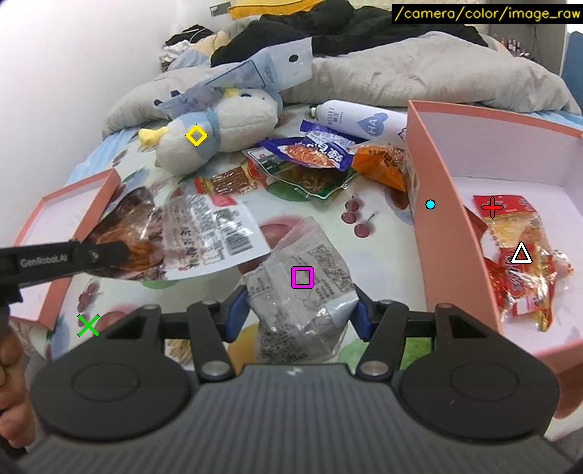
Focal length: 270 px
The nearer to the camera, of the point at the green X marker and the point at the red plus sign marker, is the point at the green X marker.
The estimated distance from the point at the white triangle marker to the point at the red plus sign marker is 0.10 metres.
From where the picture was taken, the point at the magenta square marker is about 0.13 metres away.
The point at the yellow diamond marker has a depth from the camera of 0.39 metres.
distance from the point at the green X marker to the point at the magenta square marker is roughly 0.32 metres
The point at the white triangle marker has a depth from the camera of 0.21 metres.
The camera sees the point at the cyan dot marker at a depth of 0.23 metres.
